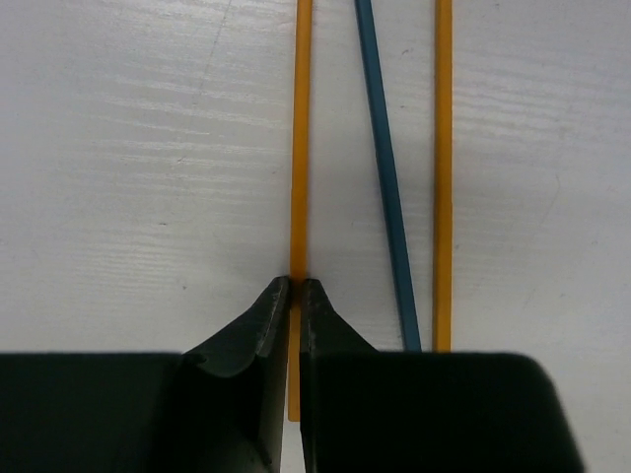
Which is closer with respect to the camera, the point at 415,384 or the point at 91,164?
the point at 415,384

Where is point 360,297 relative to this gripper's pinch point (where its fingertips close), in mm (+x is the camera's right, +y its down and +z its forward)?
(25, 5, 3)

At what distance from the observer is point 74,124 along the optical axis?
0.127 metres

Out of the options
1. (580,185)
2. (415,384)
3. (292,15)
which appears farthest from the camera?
(580,185)

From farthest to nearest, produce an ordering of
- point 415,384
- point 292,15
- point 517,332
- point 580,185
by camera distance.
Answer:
1. point 517,332
2. point 580,185
3. point 292,15
4. point 415,384

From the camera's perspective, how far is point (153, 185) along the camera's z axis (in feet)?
0.443

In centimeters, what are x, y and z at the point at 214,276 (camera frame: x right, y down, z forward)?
(-3.7, 1.3, 14.8)

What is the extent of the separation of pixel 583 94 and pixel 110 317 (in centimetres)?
19.1

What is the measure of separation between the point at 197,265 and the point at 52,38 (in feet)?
0.281

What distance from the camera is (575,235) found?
0.146 metres

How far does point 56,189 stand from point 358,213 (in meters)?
0.107

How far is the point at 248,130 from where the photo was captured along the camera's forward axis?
0.424ft

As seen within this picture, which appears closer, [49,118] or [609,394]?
[49,118]

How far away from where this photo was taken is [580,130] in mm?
132

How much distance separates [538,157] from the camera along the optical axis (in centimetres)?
13.5

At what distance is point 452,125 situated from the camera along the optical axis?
0.130m

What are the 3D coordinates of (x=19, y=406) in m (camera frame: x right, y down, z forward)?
(-0.024, 0.013, 0.031)

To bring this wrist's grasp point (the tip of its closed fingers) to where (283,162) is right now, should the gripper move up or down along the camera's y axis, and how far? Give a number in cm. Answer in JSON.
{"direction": "up", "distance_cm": 4.5}

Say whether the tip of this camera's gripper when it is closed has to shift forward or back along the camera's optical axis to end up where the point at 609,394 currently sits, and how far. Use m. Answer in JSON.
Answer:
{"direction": "forward", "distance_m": 0.025}

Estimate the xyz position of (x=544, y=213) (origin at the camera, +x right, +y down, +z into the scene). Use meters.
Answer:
(0.087, -0.011, 0.142)

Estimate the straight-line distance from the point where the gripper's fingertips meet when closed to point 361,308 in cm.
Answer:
2.8

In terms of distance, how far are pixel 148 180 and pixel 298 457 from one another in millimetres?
144

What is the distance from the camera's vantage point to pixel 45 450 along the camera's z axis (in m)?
0.029

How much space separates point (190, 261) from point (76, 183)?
48mm

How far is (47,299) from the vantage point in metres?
0.150

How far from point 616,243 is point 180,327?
0.175 m
